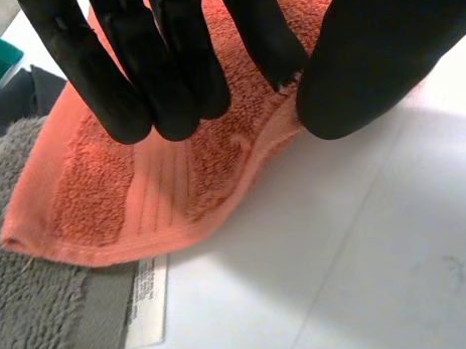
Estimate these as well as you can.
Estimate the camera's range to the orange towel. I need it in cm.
15.4
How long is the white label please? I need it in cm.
3.0
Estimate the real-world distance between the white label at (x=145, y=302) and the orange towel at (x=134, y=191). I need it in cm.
4.1
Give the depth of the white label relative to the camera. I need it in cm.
14.2
